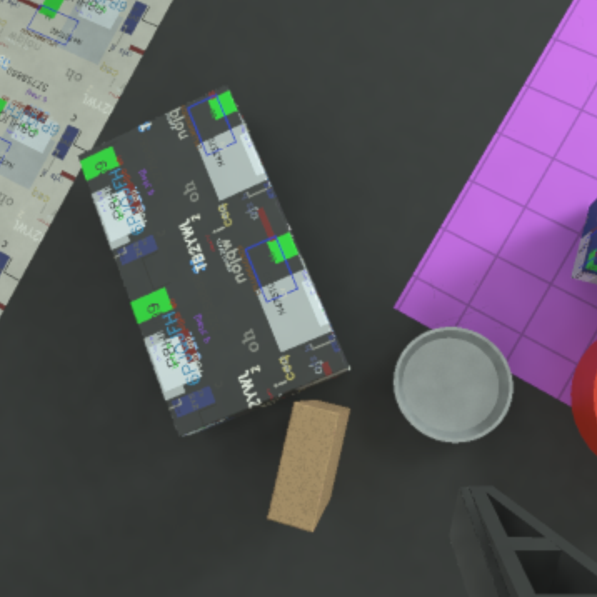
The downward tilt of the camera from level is 80 deg.
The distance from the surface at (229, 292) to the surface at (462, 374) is 0.160 meters.
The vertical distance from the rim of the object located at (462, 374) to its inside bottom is 0.014 meters.
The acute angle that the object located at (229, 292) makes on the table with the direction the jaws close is 68 deg.
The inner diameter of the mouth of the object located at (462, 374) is 0.067 meters.
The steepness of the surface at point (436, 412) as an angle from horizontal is 0 deg.
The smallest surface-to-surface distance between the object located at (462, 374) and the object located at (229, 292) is 0.028 meters.
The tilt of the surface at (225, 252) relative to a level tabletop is 0 deg.
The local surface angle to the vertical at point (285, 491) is 90 deg.
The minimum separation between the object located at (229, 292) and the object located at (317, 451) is 0.009 meters.
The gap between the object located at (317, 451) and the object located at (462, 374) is 0.031 meters.
